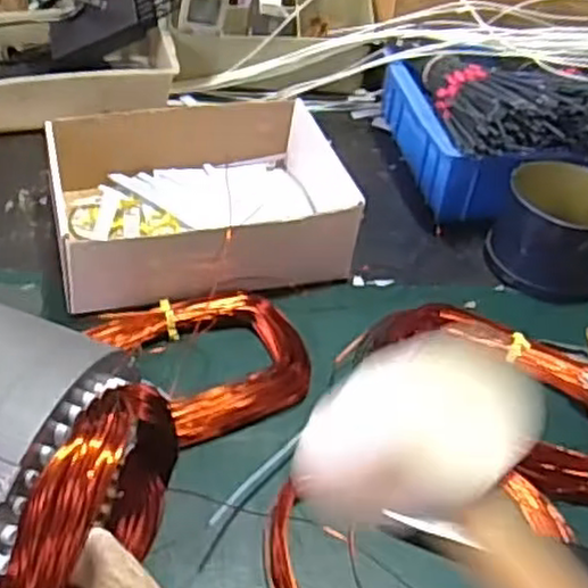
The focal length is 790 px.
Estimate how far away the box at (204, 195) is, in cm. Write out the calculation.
Opposite edges: (55, 230), (361, 191)
Actual size ≈ 26.7 cm
Apparent size = √((361 - 55)² + (230 - 191)²) = 308 px
Distance from the camera = focal length × actual size / apparent size = 790 × 26.7 / 308 = 68.5 cm
